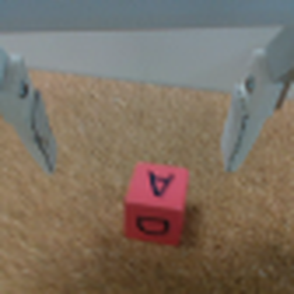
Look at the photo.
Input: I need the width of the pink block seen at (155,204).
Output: About 32 mm.
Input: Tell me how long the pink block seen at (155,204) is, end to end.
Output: About 44 mm.
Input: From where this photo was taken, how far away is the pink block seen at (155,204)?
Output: About 208 mm.
